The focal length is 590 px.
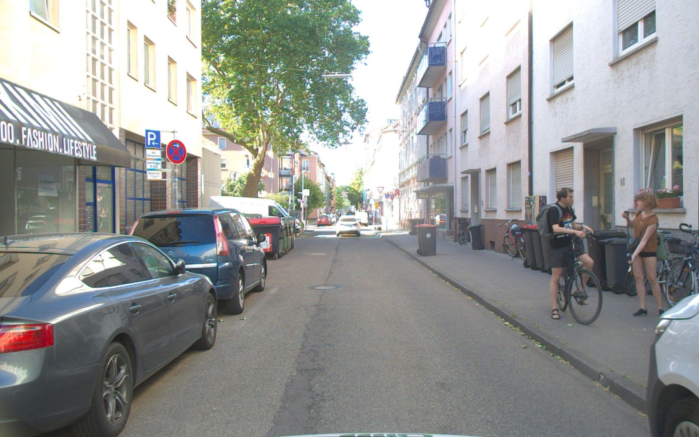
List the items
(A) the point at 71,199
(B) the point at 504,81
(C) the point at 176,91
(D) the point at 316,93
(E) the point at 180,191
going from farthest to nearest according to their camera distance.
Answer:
(D) the point at 316,93 > (E) the point at 180,191 > (C) the point at 176,91 > (B) the point at 504,81 > (A) the point at 71,199

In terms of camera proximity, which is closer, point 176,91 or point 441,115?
point 176,91

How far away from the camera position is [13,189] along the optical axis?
13699mm

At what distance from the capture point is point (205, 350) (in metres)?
6.75

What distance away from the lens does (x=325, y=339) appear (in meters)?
7.16

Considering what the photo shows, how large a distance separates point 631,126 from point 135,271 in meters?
9.41

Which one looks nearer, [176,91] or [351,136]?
[176,91]

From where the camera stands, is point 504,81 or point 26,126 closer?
point 26,126

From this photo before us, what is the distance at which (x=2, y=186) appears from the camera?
1368 centimetres

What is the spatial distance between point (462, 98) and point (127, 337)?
23.9 metres

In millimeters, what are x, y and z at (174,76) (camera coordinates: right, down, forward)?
(-6610, -4850, 21547)

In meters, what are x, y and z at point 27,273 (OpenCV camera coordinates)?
(-2.06, 0.35, 3.69)

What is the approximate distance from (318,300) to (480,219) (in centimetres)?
1366

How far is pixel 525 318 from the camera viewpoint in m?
8.28

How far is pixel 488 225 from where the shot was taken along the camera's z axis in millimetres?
22060

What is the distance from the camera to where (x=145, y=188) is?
19.7 m

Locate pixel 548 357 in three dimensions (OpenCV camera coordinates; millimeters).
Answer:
(2126, 1489, 6456)

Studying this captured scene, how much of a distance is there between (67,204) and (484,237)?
14786mm

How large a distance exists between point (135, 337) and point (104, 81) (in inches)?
504

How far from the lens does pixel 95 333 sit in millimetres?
3742

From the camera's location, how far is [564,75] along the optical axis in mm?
14538

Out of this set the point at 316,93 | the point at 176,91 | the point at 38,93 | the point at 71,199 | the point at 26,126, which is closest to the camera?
the point at 26,126

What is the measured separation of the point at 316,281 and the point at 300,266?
13.1 ft
